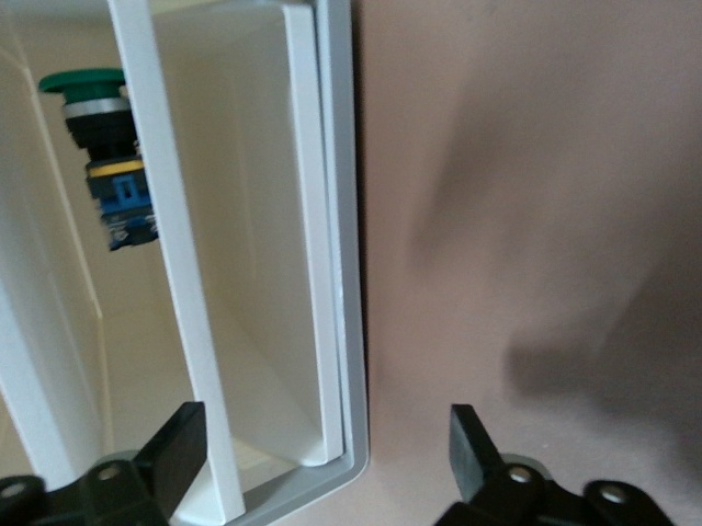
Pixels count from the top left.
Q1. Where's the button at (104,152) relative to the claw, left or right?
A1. Left

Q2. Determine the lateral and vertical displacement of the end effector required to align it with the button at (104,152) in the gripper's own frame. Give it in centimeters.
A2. Left by 10 centimeters and up by 11 centimeters

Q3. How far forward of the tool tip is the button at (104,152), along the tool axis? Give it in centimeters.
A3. Around 3 centimeters

